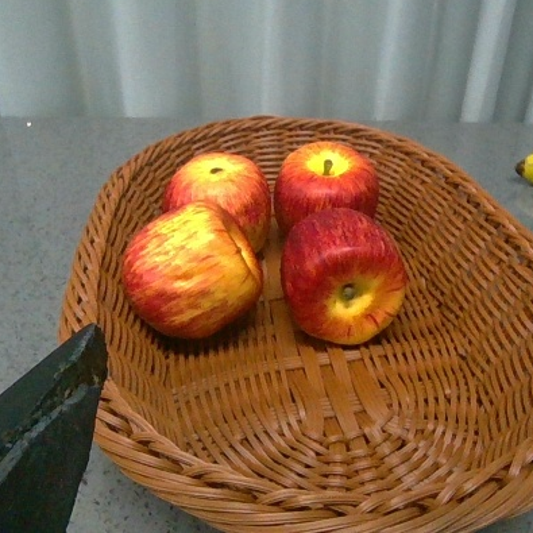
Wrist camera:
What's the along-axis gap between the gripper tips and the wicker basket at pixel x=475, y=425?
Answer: approximately 86mm
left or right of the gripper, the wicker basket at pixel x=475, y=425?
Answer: right
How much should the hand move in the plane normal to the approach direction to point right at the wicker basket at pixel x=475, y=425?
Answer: right by 84mm, down by 135mm
